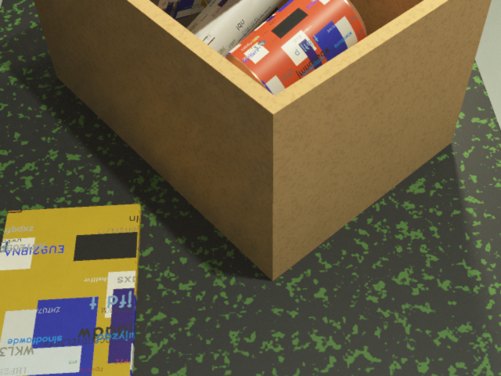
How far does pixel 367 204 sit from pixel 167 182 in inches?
8.13

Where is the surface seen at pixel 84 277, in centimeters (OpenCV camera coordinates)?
(-15.4, 8.3, 67.8)

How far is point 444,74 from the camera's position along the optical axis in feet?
2.193

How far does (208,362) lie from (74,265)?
16.1 cm

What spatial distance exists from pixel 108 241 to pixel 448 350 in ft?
1.077

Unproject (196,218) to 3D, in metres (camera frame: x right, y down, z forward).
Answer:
(-0.054, 0.030, 0.731)

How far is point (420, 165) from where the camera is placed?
0.766m

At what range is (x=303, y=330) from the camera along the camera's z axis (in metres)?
0.649

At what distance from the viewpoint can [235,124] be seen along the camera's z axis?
56.7 cm

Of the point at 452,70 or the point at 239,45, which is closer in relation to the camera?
the point at 239,45

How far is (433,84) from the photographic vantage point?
665mm

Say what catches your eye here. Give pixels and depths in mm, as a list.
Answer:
- can (297,41): 609 mm

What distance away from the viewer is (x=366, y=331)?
2.125ft

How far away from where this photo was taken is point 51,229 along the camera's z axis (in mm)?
714

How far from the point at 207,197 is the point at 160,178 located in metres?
0.090

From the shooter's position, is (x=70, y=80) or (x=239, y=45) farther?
(x=70, y=80)

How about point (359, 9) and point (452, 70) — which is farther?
point (359, 9)

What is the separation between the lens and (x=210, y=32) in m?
0.730
